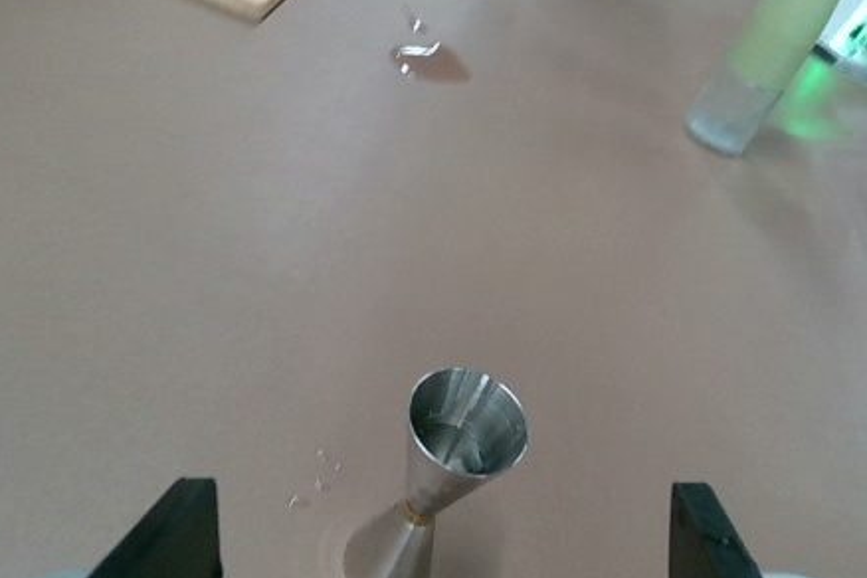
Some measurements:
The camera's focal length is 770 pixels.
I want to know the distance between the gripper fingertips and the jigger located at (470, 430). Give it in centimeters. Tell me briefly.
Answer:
Distance from the fingertips to the jigger: 14.2 cm.
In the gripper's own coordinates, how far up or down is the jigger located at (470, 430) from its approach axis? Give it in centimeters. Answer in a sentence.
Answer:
It's 3.8 cm down in the gripper's frame.
